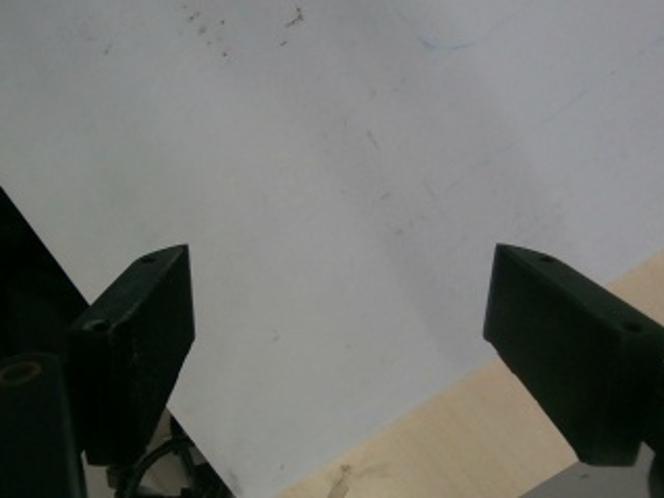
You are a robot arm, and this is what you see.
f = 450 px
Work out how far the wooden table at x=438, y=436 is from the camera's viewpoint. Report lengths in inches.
13.6 inches

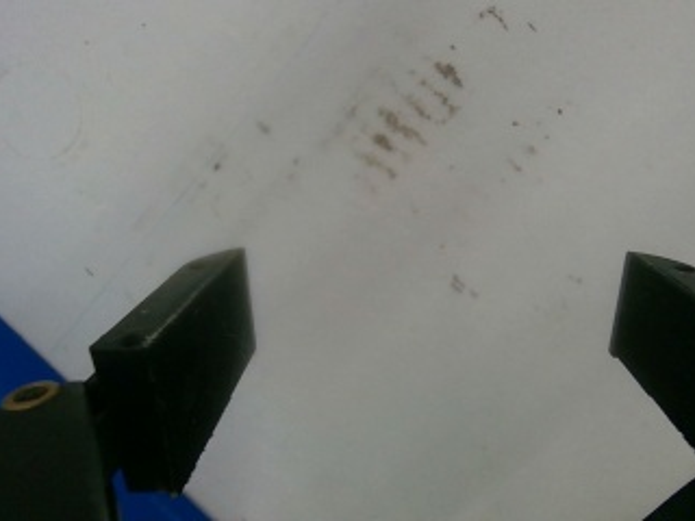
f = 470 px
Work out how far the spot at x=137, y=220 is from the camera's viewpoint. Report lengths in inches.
10.2 inches

